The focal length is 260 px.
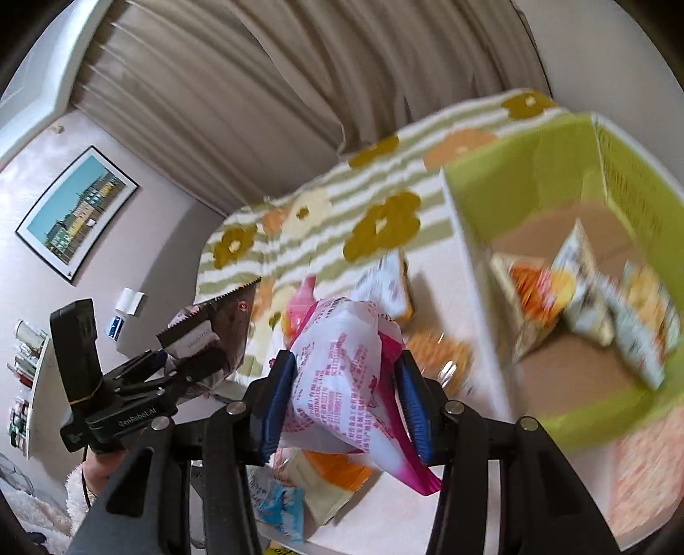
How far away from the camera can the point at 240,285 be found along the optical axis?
1.066m

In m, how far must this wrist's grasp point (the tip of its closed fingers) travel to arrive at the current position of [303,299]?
0.275

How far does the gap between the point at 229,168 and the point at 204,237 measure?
47.8 centimetres

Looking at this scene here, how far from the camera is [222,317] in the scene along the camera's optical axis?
20.5 centimetres

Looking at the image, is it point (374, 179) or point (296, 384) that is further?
point (374, 179)

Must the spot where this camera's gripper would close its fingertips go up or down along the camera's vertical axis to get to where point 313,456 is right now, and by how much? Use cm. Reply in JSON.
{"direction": "down", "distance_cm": 16.0}

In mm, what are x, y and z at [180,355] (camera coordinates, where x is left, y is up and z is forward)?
(124, -49, 169)

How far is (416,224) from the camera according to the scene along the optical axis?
0.693 m

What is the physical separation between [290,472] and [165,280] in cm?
130.9

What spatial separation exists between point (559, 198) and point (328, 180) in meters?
1.038

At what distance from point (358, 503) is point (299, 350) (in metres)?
0.273

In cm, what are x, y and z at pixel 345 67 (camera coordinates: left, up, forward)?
(-1.3, 103.3, 88.1)

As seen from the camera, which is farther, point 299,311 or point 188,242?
point 188,242

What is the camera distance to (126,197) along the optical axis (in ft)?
3.755

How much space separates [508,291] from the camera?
22.0cm

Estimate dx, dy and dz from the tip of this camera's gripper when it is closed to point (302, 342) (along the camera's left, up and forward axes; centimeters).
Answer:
(1.8, 1.5, -2.1)

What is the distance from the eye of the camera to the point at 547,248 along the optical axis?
0.831 feet

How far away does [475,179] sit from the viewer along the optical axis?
264 mm

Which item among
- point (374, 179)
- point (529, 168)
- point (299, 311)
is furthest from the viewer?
point (374, 179)

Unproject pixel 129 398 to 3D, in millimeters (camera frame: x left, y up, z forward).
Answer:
(149, -75, 126)

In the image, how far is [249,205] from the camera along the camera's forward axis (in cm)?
156.0

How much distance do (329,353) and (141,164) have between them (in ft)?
6.695

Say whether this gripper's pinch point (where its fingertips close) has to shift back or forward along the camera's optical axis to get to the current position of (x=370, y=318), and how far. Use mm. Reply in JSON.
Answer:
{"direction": "back", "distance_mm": 19}

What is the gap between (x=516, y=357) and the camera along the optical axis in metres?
0.223

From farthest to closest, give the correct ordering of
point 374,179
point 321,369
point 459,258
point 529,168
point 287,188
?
1. point 287,188
2. point 374,179
3. point 459,258
4. point 529,168
5. point 321,369

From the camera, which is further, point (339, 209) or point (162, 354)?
point (339, 209)
